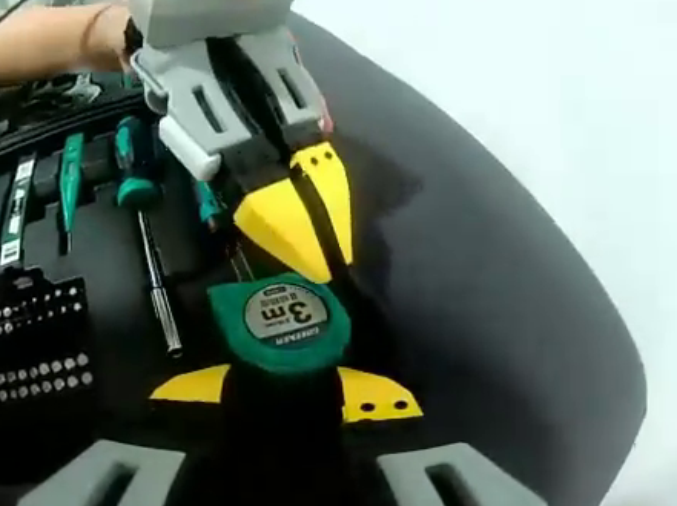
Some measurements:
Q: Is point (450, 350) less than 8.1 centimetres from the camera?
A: no
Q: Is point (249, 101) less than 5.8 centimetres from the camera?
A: no
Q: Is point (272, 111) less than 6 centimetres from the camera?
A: no
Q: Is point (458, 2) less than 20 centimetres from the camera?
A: no
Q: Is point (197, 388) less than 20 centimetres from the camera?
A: yes
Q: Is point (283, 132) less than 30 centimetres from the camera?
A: yes
